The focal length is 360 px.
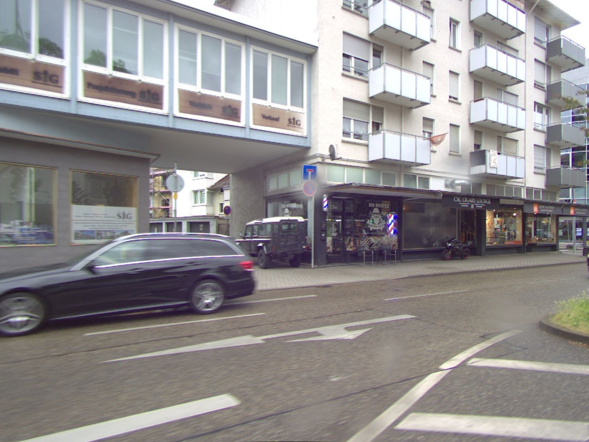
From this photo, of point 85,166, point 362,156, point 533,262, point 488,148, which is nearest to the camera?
point 85,166

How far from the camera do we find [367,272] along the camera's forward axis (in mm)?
13162

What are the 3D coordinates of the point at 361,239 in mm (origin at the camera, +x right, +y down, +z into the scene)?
(3076, 831, 16645)

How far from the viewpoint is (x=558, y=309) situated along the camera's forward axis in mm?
5667

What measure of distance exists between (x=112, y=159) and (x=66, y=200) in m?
2.05

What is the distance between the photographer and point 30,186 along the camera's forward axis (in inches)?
432

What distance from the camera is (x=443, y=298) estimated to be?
8030 millimetres

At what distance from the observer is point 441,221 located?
774 inches

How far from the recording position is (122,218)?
1310 cm

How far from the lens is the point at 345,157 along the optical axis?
16013mm

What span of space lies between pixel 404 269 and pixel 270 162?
871 centimetres

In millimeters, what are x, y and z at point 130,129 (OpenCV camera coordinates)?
(-6072, -3240, 13367)

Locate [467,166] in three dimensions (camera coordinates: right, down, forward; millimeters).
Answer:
(9787, -2957, 20568)

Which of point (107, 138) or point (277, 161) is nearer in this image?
point (107, 138)

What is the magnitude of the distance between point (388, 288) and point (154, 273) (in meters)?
5.84

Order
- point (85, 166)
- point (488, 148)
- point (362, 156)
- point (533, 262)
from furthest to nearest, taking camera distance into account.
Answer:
point (488, 148) > point (533, 262) > point (362, 156) > point (85, 166)

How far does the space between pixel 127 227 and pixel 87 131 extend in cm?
342

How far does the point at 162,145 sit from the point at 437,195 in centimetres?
1398

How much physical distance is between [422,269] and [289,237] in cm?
524

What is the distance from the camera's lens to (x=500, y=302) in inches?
287

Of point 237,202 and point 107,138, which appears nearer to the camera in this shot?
point 107,138

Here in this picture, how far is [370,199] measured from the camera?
17000 mm

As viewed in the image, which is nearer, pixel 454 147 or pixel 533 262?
pixel 533 262
